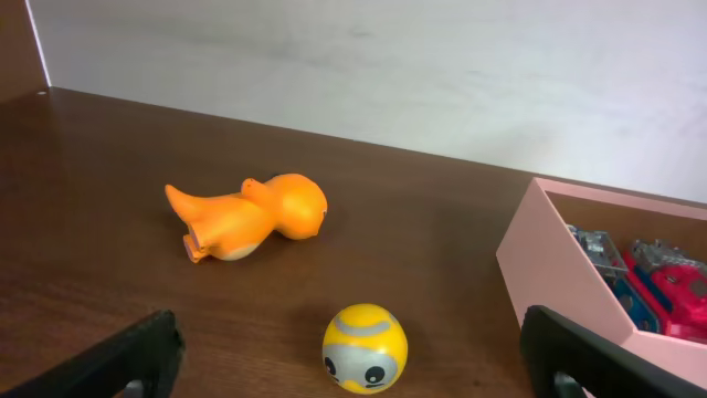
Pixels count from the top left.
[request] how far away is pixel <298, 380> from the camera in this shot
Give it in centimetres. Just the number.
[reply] 25.0
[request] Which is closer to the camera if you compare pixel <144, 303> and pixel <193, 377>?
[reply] pixel <193, 377>
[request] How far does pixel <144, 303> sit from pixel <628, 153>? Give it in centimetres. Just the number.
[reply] 72.1
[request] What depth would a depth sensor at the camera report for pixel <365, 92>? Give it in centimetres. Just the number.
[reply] 58.6
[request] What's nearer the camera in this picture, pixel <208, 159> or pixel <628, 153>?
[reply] pixel <208, 159>
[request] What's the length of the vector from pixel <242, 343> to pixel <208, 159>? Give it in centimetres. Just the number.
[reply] 30.2
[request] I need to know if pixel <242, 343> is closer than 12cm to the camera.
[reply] no
